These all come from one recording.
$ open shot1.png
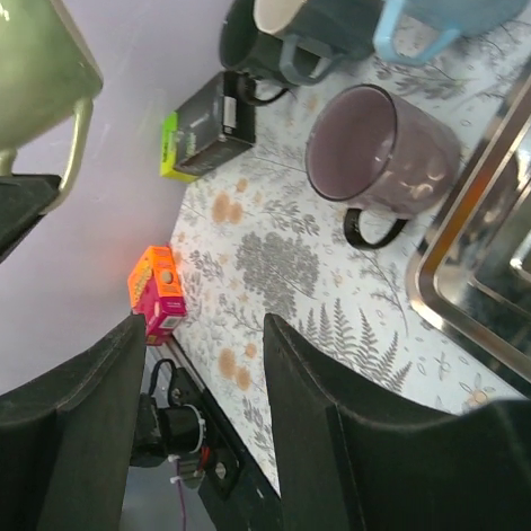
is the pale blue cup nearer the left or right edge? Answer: right
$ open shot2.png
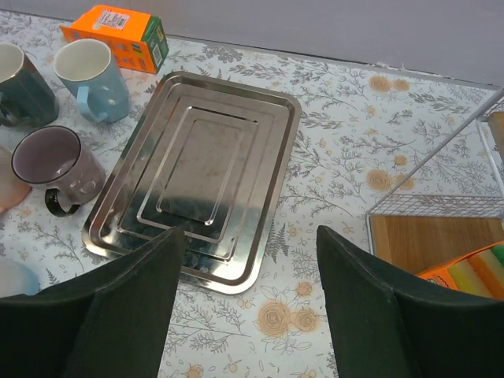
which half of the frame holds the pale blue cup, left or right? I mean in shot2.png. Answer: left
